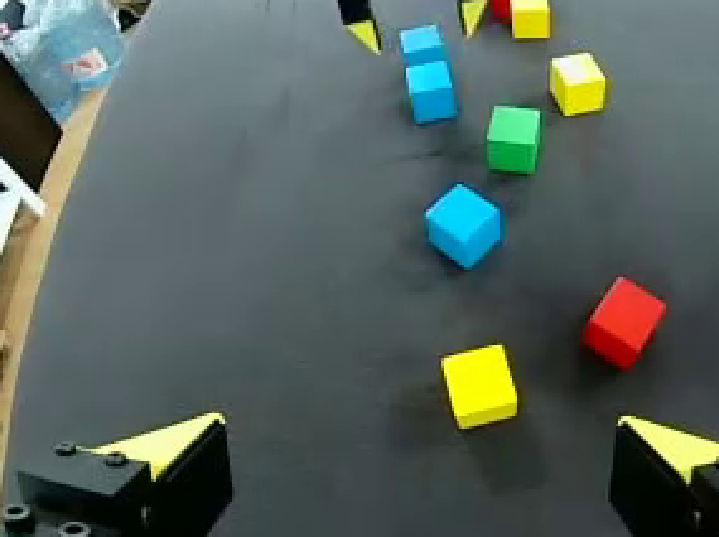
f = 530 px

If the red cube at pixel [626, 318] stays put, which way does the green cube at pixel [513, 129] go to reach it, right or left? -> Right
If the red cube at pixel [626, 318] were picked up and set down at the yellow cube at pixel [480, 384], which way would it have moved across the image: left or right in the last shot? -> Left
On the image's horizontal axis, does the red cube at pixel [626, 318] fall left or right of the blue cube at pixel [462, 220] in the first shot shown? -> Right
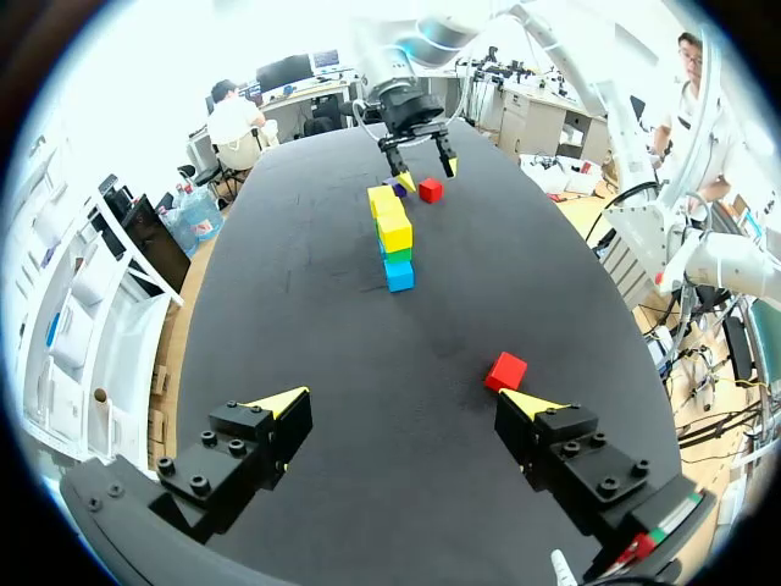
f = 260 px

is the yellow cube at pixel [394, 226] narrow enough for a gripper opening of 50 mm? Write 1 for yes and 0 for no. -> 1
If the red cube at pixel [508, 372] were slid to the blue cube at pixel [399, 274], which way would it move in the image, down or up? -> Up
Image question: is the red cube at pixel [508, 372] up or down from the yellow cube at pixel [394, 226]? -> Down
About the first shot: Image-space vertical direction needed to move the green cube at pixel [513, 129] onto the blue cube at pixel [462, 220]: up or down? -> Down
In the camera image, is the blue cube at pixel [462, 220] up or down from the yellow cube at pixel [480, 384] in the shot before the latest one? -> Up
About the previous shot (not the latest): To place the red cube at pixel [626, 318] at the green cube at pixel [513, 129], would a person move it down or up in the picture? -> Up
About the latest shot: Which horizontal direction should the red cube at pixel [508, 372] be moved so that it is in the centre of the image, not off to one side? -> Left
